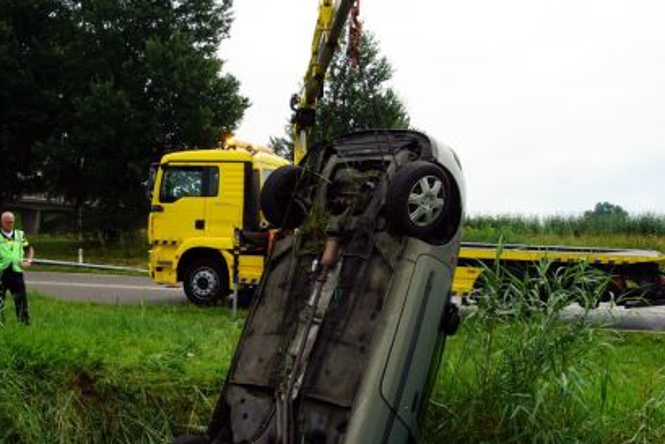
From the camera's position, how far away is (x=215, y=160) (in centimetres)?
1351

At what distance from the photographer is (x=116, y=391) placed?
6.28m

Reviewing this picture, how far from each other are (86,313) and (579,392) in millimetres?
6810

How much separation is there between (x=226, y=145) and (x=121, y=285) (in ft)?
19.0

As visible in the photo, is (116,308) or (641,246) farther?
(641,246)

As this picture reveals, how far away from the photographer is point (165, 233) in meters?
13.7

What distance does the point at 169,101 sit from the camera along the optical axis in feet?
93.1

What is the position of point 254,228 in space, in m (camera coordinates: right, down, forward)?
(-1.32, 0.11, 13.35)

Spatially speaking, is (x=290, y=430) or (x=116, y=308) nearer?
(x=290, y=430)

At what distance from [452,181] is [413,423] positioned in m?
1.50

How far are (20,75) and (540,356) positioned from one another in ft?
93.1

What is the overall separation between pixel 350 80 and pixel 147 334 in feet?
26.9

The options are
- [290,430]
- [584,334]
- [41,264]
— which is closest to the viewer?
[290,430]

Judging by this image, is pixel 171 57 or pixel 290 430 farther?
pixel 171 57

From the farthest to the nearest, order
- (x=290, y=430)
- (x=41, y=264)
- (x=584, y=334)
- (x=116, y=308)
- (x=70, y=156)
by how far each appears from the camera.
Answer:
(x=70, y=156) → (x=41, y=264) → (x=116, y=308) → (x=584, y=334) → (x=290, y=430)

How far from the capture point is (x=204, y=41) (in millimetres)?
30964

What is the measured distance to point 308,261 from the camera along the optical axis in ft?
17.3

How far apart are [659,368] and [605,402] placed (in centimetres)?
151

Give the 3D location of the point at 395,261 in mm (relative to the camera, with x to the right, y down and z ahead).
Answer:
(379, 234, 4739)

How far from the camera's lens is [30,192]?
32.5 metres

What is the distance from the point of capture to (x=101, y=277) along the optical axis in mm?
20716

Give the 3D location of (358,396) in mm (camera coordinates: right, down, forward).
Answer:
(143, 959, 4344)

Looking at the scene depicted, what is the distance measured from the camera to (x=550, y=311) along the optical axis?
17.7 feet
